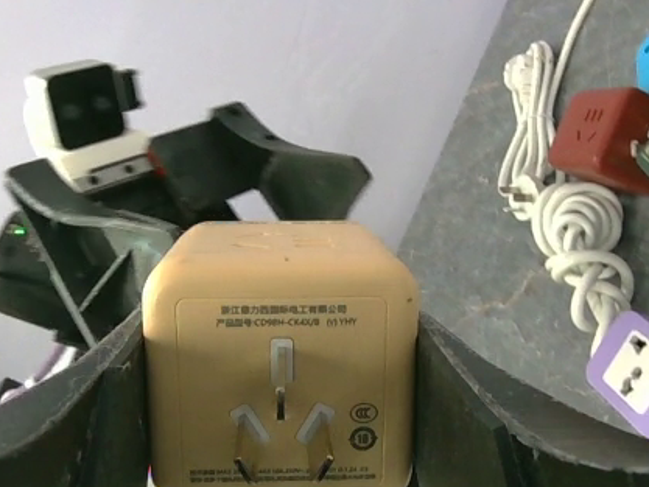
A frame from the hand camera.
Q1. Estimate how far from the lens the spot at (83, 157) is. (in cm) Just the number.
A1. 31.7

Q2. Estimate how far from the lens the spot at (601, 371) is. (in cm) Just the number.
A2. 34.9

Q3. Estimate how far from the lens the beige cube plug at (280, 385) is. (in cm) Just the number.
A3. 12.1

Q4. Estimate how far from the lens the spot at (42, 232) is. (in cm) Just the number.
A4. 26.7

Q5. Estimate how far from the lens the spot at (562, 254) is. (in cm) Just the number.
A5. 39.9

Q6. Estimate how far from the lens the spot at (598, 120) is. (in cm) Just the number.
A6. 39.3

